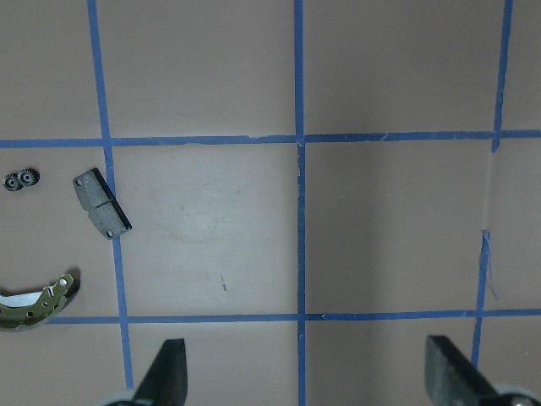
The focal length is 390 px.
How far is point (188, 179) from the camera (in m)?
0.50
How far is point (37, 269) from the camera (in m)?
0.52
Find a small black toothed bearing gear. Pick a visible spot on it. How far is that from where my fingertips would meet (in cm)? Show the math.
Where the fingertips would meet: pixel (303, 345), depth ≈ 16.0 cm
Small black toothed bearing gear: pixel (29, 177), depth ≈ 48.9 cm
Ahead = object depth - fingertip depth = 48.9 - 16.0 = 32.9 cm
Right of the fingertips ≈ -31.7 cm
Down from the fingertips ≈ -9.2 cm
Straight-line distance = sqrt(ahead^2 + right^2 + down^2) = sqrt(32.9^2 + (-31.7)^2 + (-9.2)^2) = 46.6 cm
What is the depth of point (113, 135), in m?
0.48
